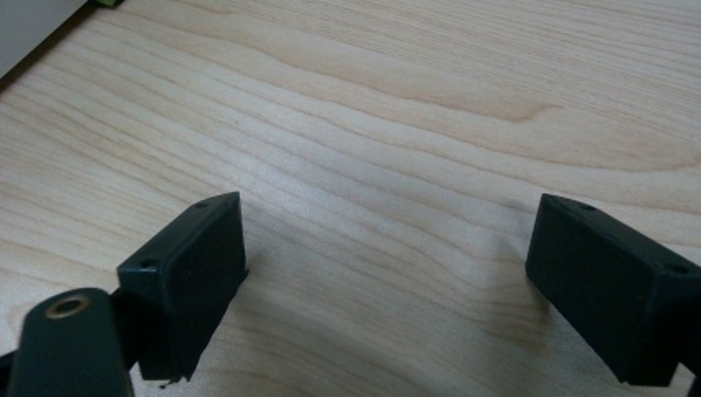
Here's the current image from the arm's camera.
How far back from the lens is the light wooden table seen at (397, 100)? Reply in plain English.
That's 13.0 cm.
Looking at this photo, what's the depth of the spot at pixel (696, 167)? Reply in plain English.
The depth is 11.5 cm.
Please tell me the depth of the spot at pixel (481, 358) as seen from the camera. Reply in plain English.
Close to 9.0 cm.
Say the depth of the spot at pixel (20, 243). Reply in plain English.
10.5 cm, roughly.
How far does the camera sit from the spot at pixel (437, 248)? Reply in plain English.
About 10.3 cm.
